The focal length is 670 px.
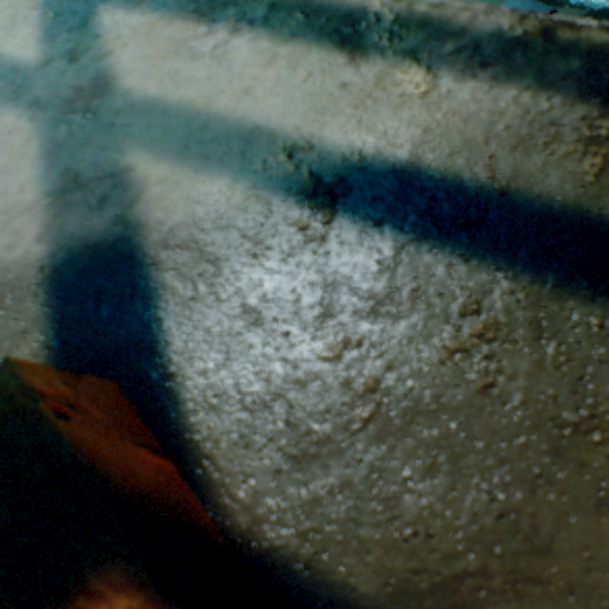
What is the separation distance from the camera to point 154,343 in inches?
22.9

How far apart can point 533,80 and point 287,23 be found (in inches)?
11.9

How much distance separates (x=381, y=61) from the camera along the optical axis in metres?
0.69

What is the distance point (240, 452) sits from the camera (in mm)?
512

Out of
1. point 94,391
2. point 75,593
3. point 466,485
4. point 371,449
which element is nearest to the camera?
point 75,593

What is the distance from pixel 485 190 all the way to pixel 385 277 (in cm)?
12

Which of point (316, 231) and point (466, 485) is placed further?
point (316, 231)

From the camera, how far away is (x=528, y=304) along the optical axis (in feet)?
1.67

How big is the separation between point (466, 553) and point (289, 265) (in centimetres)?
27

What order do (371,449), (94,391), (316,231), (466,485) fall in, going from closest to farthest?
(466,485) → (371,449) → (94,391) → (316,231)

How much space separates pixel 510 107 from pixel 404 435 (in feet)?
1.10

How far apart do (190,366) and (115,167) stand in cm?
27

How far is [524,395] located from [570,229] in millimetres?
152

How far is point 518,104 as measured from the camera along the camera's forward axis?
2.01 feet

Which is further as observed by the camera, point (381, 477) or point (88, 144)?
point (88, 144)

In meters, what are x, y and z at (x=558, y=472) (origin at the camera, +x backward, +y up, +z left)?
(-0.44, -0.11, -0.17)

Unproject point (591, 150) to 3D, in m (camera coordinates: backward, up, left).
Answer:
(-0.56, 0.14, -0.25)

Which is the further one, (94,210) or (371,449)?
(94,210)

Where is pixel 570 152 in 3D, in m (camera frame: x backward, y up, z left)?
(-0.57, 0.14, -0.24)

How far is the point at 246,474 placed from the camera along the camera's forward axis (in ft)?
1.65

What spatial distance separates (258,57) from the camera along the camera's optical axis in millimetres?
747

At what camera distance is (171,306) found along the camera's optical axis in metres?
0.60

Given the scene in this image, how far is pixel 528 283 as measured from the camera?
0.52 metres
